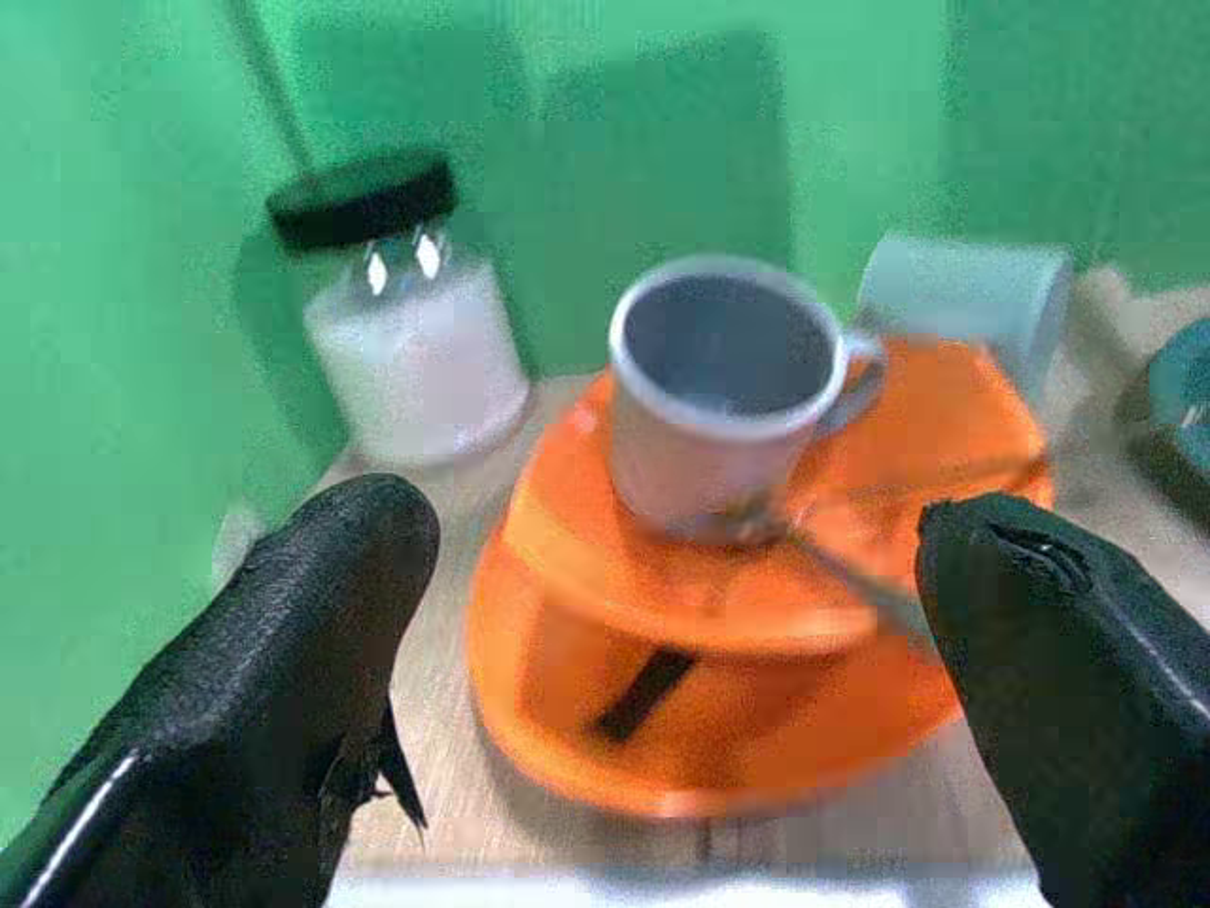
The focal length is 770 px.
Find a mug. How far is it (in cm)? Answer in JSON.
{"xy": [728, 354], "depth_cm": 31.1}
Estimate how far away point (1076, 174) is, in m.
0.394
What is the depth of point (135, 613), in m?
0.324
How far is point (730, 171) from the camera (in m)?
0.413
